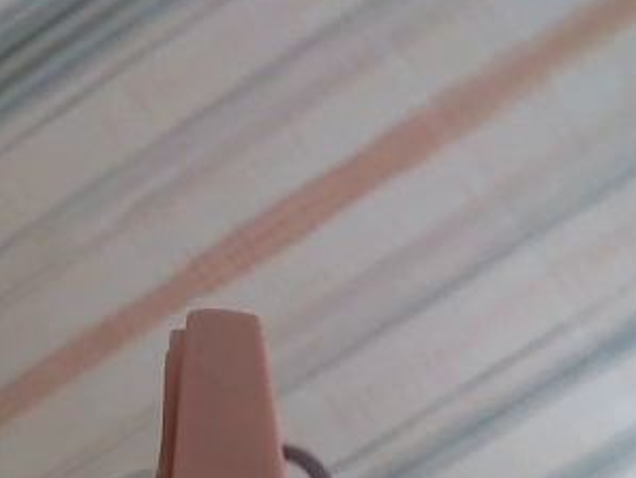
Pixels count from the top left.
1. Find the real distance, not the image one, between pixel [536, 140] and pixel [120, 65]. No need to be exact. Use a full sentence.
A straight line from pixel [536, 140] to pixel [120, 65] would be 36 centimetres long.
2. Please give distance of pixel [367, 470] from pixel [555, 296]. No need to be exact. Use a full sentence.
The straight-line distance between pixel [367, 470] and pixel [555, 296] is 21 centimetres.
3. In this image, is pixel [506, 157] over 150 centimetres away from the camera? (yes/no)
No
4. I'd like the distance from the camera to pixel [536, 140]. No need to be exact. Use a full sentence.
In this image, the depth of pixel [536, 140] is roughly 71 centimetres.
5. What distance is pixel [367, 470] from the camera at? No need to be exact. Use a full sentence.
Pixel [367, 470] lies at roughly 69 centimetres from the camera.
